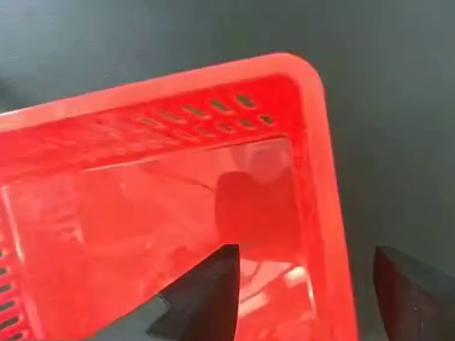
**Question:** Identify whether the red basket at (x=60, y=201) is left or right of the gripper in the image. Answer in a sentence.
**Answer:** The side of the gripper that the red basket at (x=60, y=201) is on is the left.

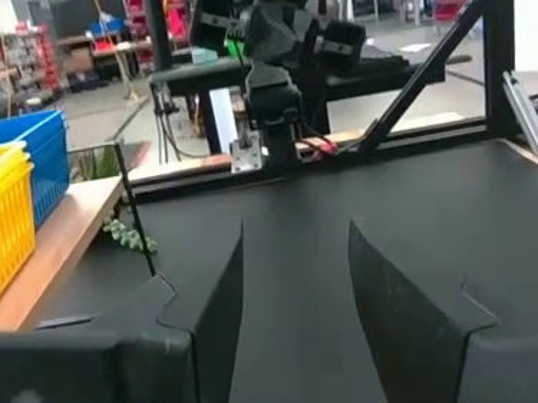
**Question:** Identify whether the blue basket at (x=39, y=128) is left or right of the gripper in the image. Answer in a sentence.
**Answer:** The side of the gripper that the blue basket at (x=39, y=128) is on is the left.

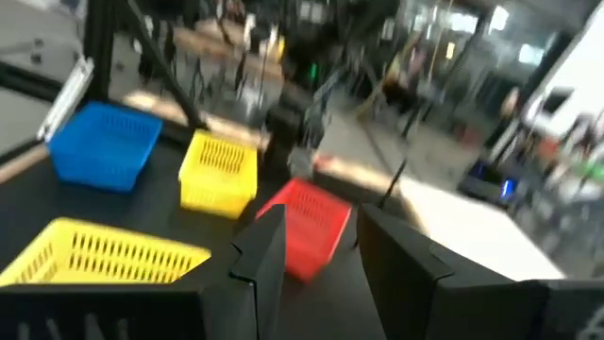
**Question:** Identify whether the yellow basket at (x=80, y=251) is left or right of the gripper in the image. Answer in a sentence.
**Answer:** The side of the gripper that the yellow basket at (x=80, y=251) is on is the left.

